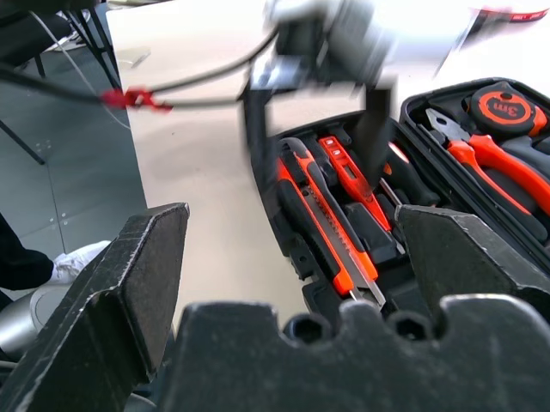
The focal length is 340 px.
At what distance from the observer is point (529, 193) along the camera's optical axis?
0.247 m

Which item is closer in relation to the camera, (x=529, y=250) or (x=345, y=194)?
(x=529, y=250)

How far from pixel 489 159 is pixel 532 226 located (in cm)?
7.2

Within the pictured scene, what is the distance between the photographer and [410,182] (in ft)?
0.849

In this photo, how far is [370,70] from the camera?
0.161 m

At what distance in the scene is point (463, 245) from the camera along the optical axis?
7.0 centimetres

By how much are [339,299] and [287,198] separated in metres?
0.086

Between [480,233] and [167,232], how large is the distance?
0.070 m

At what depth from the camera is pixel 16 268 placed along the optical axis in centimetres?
85.5

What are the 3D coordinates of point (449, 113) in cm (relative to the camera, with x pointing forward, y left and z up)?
(30.4, -16.1, 8.2)

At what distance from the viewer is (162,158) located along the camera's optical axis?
0.326 meters

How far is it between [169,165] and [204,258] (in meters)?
0.112

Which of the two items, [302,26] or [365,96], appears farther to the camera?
[365,96]

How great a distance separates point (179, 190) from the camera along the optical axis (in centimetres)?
29.9

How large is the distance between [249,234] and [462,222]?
0.658 feet

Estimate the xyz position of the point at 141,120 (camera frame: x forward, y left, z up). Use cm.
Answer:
(36.3, 13.9, 9.0)

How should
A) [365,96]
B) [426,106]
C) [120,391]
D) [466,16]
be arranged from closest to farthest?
1. [120,391]
2. [466,16]
3. [365,96]
4. [426,106]

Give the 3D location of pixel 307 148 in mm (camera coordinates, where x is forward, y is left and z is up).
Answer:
(289, -31, 48)

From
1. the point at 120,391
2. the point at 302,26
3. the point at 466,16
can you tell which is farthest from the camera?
the point at 302,26

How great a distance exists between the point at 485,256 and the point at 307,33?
0.160 m

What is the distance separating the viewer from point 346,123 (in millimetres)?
303

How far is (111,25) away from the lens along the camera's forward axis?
0.495m

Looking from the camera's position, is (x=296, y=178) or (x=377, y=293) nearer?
(x=377, y=293)
